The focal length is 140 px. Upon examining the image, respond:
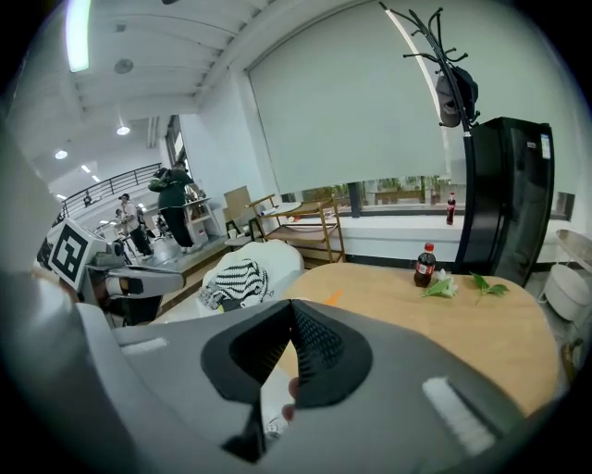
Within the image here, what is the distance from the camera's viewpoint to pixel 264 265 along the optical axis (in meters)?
1.054

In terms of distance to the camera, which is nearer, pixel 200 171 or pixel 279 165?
pixel 279 165

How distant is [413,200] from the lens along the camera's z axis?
38.57 inches

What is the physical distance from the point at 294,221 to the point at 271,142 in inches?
38.04

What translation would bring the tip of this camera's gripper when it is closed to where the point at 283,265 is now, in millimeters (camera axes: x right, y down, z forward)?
(-59, 182, 826)

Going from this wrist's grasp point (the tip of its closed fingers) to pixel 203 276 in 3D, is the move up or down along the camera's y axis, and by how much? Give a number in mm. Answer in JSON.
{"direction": "down", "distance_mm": 497}

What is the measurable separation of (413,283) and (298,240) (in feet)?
2.462

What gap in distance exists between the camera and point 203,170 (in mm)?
2210

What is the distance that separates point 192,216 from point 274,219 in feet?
4.891

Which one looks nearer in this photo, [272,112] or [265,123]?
[272,112]

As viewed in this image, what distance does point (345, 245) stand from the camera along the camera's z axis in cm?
122.3

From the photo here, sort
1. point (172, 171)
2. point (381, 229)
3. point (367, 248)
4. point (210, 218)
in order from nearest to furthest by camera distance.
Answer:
point (381, 229), point (367, 248), point (172, 171), point (210, 218)

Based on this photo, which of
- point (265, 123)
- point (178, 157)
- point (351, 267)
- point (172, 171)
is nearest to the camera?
point (351, 267)

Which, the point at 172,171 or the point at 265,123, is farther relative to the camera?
the point at 172,171

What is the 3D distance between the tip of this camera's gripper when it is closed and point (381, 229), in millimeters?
1102

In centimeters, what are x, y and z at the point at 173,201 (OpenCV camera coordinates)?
(-175.9, -43.2, 166.0)

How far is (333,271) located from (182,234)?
2.273 metres

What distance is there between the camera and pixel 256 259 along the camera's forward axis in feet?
3.571

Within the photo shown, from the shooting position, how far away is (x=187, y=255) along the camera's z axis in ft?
6.177

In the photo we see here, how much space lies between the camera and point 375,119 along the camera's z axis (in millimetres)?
802

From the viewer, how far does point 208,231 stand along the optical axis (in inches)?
100.45

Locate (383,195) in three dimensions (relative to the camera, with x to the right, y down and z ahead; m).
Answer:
(0.826, -0.320, 1.129)

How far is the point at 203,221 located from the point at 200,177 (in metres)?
0.930

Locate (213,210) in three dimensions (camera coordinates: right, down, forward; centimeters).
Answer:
(-135.2, -34.1, 216.6)

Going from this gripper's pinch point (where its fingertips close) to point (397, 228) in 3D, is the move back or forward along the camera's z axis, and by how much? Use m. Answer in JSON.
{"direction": "forward", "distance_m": 0.786}

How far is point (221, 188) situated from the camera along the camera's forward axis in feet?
6.755

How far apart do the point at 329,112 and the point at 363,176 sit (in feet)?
2.058
